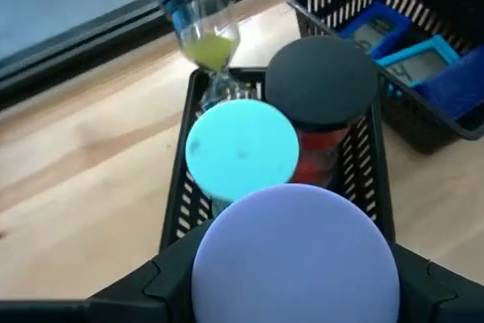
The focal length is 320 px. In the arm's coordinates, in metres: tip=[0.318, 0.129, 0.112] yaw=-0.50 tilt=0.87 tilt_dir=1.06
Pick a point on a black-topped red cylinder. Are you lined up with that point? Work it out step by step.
Black-topped red cylinder: pixel (323, 82)
Spot straight below the gripper: (276, 238)
Error right in the picture ~ 0.021 m
Error up in the picture ~ 0.064 m
Picture right, in the arm's axes = (cos(yaw), sin(yaw)) = (cos(-0.50), sin(-0.50)) = (0.878, -0.479)
Picture up, in the arm's axes = (-sin(yaw), cos(yaw)) = (0.479, 0.878)
Move = error right * picture right + error up * picture up = 0.021 * (0.878, -0.479) + 0.064 * (0.479, 0.878) = (0.049, 0.046) m
Goal = tip + move = (0.318, 0.129) + (0.049, 0.046) = (0.367, 0.175) m
Distance to move = sqrt(0.049**2 + 0.046**2) = 0.067 m
Lined up (within 0.02 m)? 0.067 >= 0.02, so no
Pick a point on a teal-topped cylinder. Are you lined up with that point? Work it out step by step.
Teal-topped cylinder: pixel (242, 150)
Spot straight below the gripper: (276, 238)
Error right in the picture ~ -0.012 m
Error up in the picture ~ 0.034 m
Picture right, in the arm's axes = (cos(yaw), sin(yaw)) = (cos(-0.50), sin(-0.50)) = (0.878, -0.479)
Picture up, in the arm's axes = (-sin(yaw), cos(yaw)) = (0.479, 0.878)
Move = error right * picture right + error up * picture up = -0.012 * (0.878, -0.479) + 0.034 * (0.479, 0.878) = (0.006, 0.036) m
Goal = tip + move = (0.318, 0.129) + (0.006, 0.036) = (0.324, 0.165) m
Distance to move = sqrt(0.006**2 + 0.036**2) = 0.036 m
Lined up (within 0.02 m)? 0.036 >= 0.02, so no
